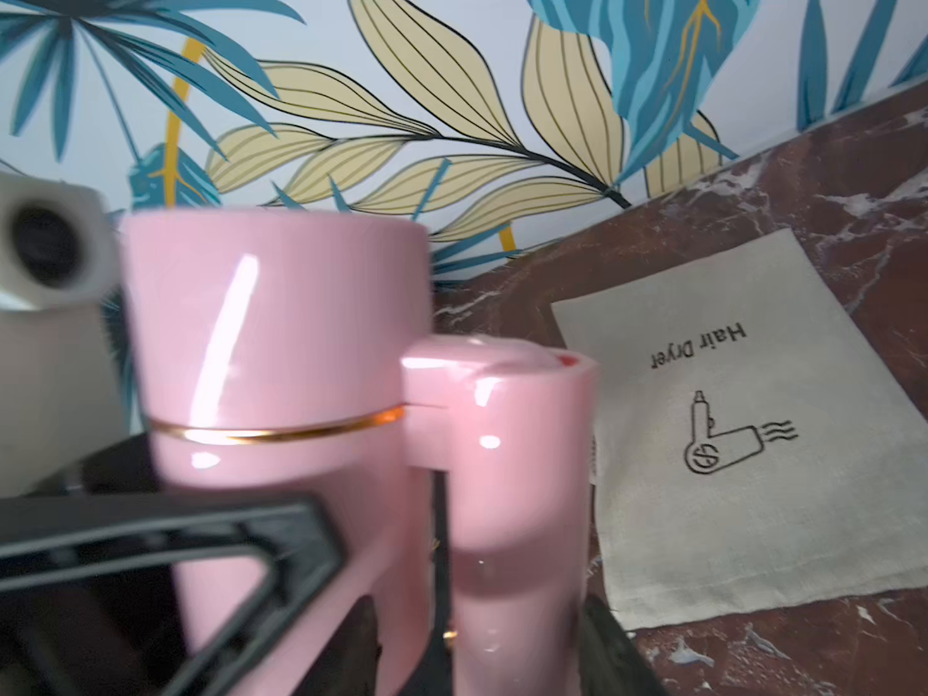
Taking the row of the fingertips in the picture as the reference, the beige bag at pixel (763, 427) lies above it.
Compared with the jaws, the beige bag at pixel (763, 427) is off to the right.
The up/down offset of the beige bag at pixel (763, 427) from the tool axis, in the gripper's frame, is 8.0 cm down.
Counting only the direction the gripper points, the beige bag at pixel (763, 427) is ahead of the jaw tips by 19.4 cm.
